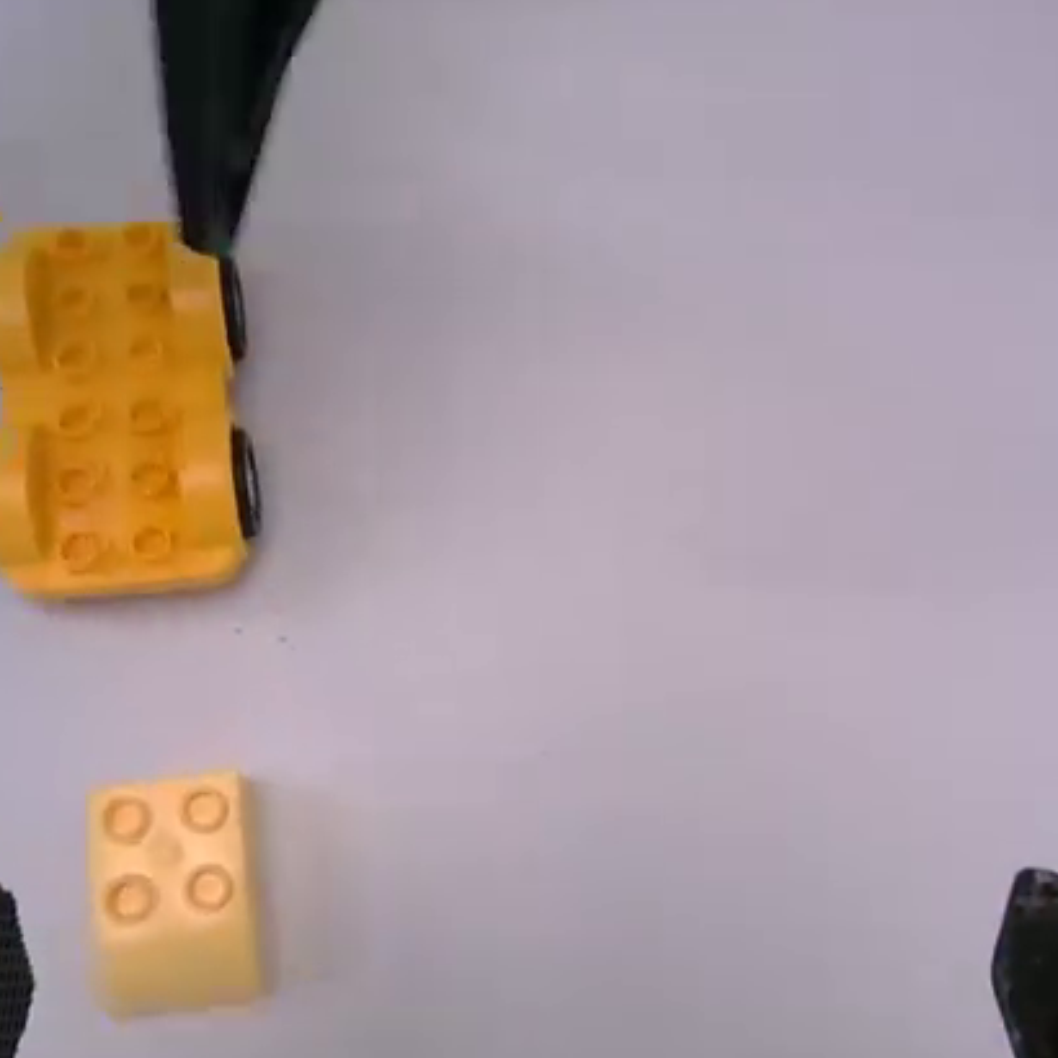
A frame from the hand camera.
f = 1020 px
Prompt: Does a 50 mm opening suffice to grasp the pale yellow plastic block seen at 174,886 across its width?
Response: Yep.

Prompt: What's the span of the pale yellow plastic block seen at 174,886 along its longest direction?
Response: 47 mm.

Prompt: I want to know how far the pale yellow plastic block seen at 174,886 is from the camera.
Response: 205 mm.

